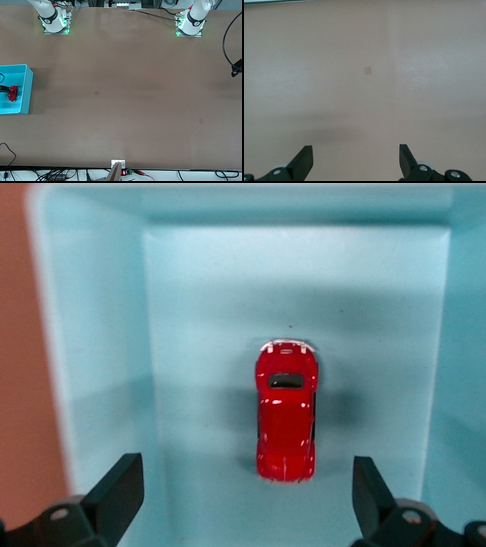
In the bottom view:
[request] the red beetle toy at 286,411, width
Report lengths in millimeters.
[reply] It measures about 40 millimeters.
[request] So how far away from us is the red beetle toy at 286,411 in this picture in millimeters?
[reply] 247 millimeters.
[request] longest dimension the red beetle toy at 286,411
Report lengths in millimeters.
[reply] Roughly 103 millimeters at its longest.
